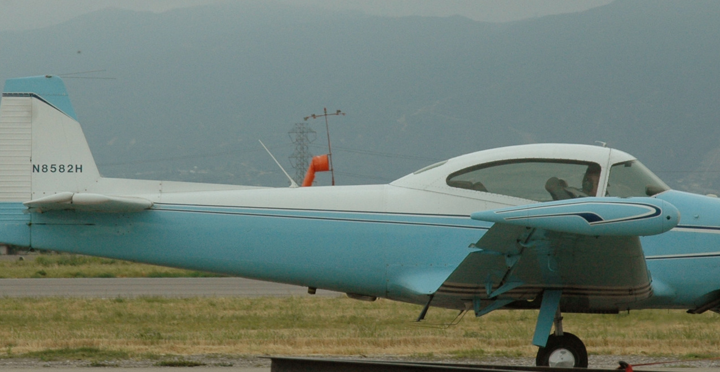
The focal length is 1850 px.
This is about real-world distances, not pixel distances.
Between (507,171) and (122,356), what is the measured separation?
762 cm

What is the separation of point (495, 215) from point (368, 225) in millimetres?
3406

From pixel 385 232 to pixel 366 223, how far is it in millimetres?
236

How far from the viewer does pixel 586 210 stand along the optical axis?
16.7m

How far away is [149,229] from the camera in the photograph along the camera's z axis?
2095 centimetres

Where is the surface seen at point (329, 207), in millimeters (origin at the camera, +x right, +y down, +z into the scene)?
(-336, 243, 20490)

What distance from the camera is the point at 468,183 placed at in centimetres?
2008

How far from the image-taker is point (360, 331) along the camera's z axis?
30.7 metres

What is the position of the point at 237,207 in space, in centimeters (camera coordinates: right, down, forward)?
(-137, 25, 2087)

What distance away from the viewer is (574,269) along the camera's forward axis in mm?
19308

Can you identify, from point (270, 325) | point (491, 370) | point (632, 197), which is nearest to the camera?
point (491, 370)

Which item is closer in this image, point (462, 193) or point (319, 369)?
point (319, 369)

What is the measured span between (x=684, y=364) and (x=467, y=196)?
553 cm

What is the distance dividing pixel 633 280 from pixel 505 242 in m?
1.71

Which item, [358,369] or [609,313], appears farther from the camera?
[609,313]

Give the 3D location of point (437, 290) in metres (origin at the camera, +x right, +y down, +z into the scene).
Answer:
(0.84, 1.13, 20.03)

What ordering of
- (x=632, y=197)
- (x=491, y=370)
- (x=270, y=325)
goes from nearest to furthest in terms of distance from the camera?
(x=491, y=370) → (x=632, y=197) → (x=270, y=325)

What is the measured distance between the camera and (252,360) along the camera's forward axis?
24.6 meters

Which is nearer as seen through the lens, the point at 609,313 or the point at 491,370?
the point at 491,370

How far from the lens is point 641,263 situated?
61.4ft

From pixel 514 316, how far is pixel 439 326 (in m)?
6.60

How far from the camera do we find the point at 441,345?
27402 mm

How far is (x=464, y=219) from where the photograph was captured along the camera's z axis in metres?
20.1
